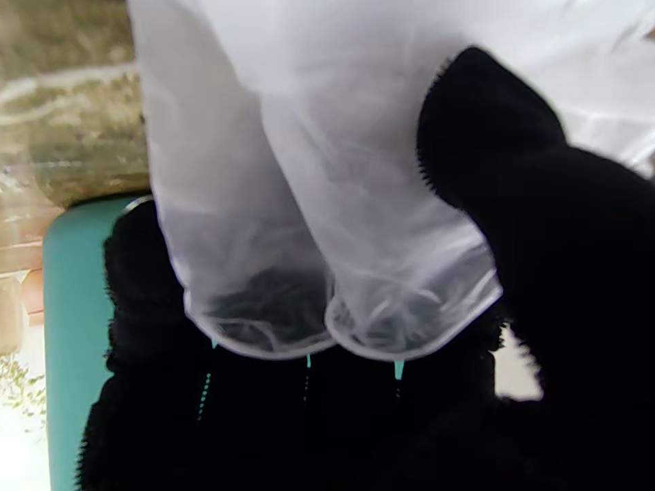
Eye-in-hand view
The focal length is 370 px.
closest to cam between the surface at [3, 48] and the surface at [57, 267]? surface at [3, 48]
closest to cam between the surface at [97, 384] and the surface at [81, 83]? surface at [81, 83]
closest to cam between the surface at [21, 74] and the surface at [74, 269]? surface at [21, 74]
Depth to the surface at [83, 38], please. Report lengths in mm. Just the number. 76
